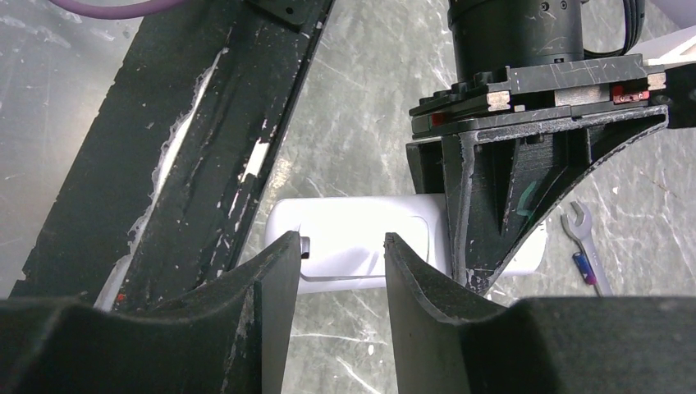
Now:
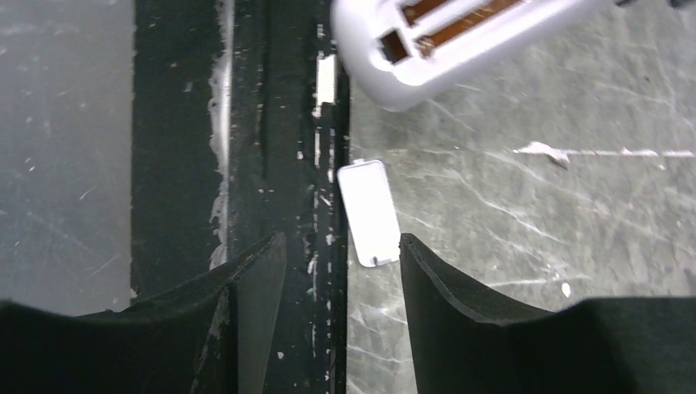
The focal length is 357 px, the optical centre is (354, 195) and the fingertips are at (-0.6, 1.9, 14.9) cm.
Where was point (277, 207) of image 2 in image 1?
[187, 237]
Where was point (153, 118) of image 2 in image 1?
[108, 137]
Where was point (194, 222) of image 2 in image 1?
[112, 230]
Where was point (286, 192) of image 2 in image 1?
[198, 228]
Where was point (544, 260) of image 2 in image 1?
[362, 326]
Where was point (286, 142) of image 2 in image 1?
[211, 191]
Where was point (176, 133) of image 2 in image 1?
[124, 156]
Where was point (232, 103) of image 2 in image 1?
[180, 149]
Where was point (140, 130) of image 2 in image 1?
[92, 143]
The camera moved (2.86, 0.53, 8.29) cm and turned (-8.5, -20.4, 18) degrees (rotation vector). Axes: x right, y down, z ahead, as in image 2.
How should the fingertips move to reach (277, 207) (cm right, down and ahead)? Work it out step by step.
Same point in image 1: (187, 237)
Lens distortion: small
Corrected for the turn = (187, 237) rotated by (8.5, 20.4, -18) degrees = (335, 209)
Parallax in x = 335 − 277 = 58 px
Pixels from centre = 335 − 354 = -19 px
Depth = (focal length × move right − pixels from centre × move ahead) ÷ parallax = (357 × 2.86 − (-19) × 8.29) ÷ 58 = (1021.02 − (-157.51)) ÷ 58 = 1178.53 ÷ 58 = 20.3 cm
Right of the camera = (x − centre x) × depth ÷ focal length = (277 − 354) × 20.3 ÷ 357 = -4.4 cm
Down from the camera = (y − centre y) × depth ÷ focal length = (207 − 195) × 20.3 ÷ 357 = 0.7 cm
From the fingertips = (right, down, depth) − fingertips = (-4.4, 0.7, 20.3) − (-0.6, 1.9, 14.9) = (-3.8, -1.2, 5.4) cm
Would closing now pinch that exact spot? no
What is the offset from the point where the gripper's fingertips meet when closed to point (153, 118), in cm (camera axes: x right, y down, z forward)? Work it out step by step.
Same point in image 1: (108, 137)
Lens distortion: small
Corrected for the turn = (108, 137) rotated by (8.5, 20.4, -18) degrees = (247, 146)
Parallax in x = 247 − 153 = 94 px
Pixels from centre = 247 − 354 = -107 px
Depth = (focal length × move right − pixels from centre × move ahead) ÷ parallax = (357 × 2.86 − (-107) × 8.29) ÷ 94 = (1021.02 − (-887.03)) ÷ 94 = 1908.05 ÷ 94 = 20.3 cm
Right of the camera ≈ -11.6 cm
Down from the camera ≈ -4.4 cm
From the fingertips = (right, down, depth) − fingertips = (-11.6, -4.4, 20.3) − (-0.6, 1.9, 14.9) = (-11.0, -6.3, 5.4) cm
Would closing now pinch that exact spot? no
